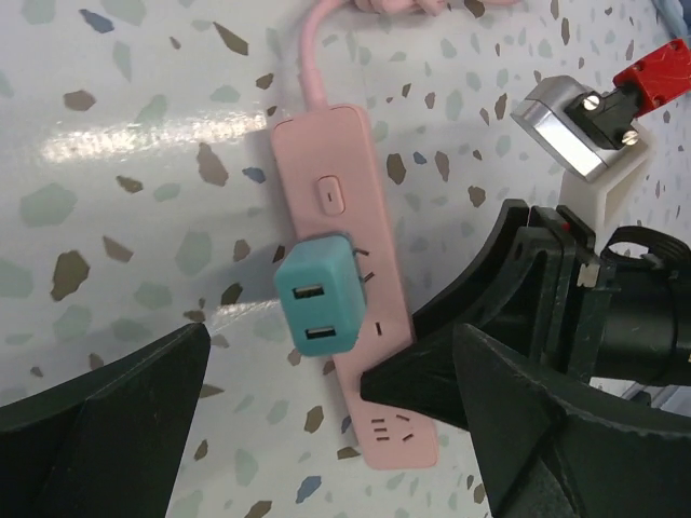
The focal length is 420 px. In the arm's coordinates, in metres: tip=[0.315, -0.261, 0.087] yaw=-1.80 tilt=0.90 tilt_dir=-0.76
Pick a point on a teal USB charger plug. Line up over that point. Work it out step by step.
Teal USB charger plug: pixel (315, 297)
Spot straight below the gripper: (302, 320)
Gap right in the picture ≈ 0.004 m
Gap up in the picture ≈ 0.009 m
Picture right, in the arm's axes = (cos(yaw), sin(yaw)) = (cos(-1.80), sin(-1.80)) = (-0.227, -0.974)
Picture up, in the arm's axes = (-sin(yaw), cos(yaw)) = (0.974, -0.227)
Move = gap right × picture right + gap up × picture up = 0.004 × (-0.227, -0.974) + 0.009 × (0.974, -0.227) = (0.008, -0.006) m
New position = tip + move = (0.315, -0.261) + (0.008, -0.006) = (0.323, -0.267) m
Distance to move = √(0.008² + (-0.006)²) = 0.010 m
Lined up before moving (within 0.02 m)? 0.010 < 0.02, so yes
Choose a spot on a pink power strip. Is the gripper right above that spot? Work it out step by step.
Pink power strip: pixel (346, 206)
Spot straight below the gripper: (302, 320)
Gap right in the picture ≈ 0.032 m
Gap up in the picture ≈ 0.045 m
Picture right, in the arm's axes = (cos(yaw), sin(yaw)) = (cos(-1.80), sin(-1.80)) = (-0.227, -0.974)
Picture up, in the arm's axes = (-sin(yaw), cos(yaw)) = (0.974, -0.227)
Move = gap right × picture right + gap up × picture up = 0.032 × (-0.227, -0.974) + 0.045 × (0.974, -0.227) = (0.037, -0.041) m
New position = tip + move = (0.315, -0.261) + (0.037, -0.041) = (0.352, -0.302) m
Distance to move = √(0.037² + (-0.041)²) = 0.055 m
Lined up (within 0.02 m)? 0.055 ≥ 0.02, so no
